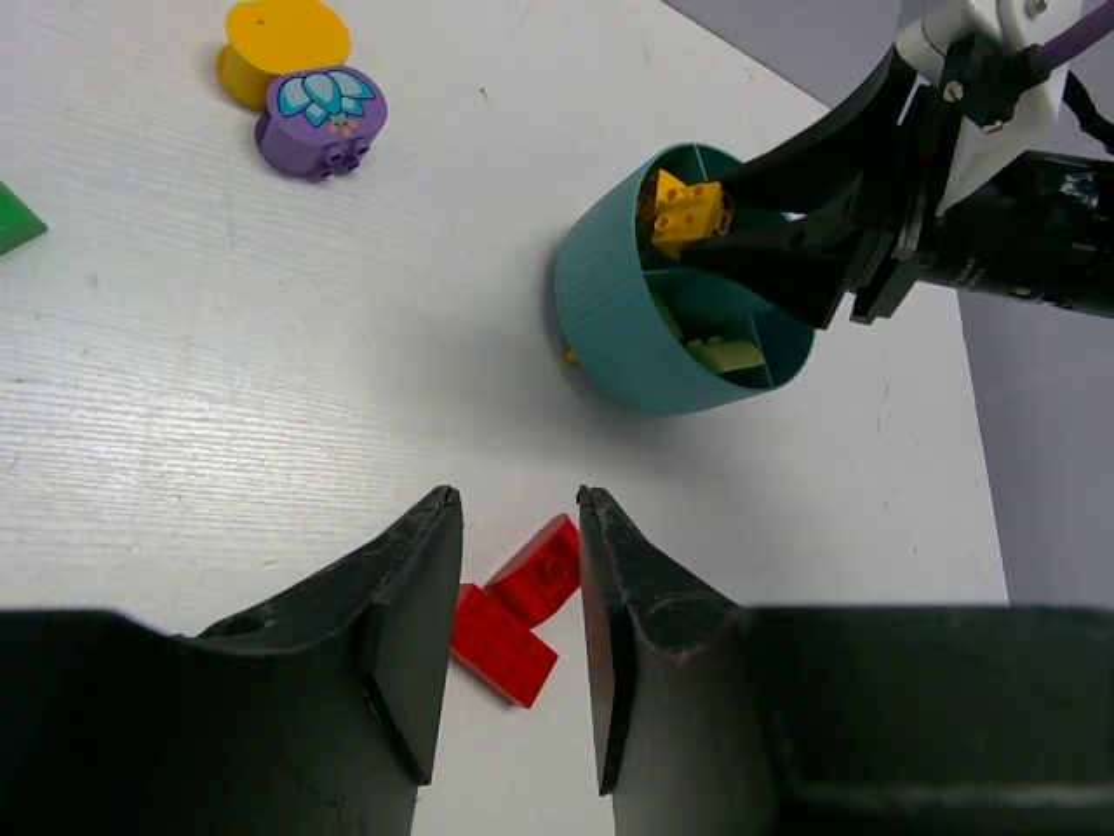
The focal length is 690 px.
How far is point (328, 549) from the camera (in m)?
0.324
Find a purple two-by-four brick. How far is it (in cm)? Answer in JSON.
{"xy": [322, 117], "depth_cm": 33.6}
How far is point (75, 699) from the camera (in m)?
0.033
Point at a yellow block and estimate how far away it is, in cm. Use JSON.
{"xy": [275, 35], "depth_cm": 33.3}
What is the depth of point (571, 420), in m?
0.419
